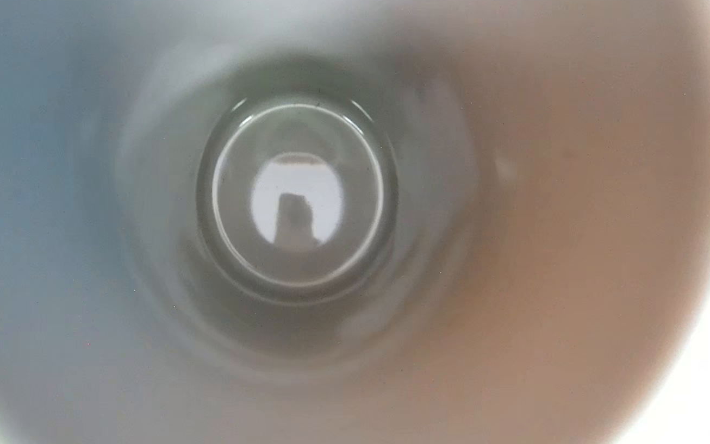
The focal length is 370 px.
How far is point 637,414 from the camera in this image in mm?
68

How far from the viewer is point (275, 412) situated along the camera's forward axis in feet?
0.263

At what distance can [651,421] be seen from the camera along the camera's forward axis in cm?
7.0

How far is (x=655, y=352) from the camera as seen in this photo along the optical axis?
0.236 ft

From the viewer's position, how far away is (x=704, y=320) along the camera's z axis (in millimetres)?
77
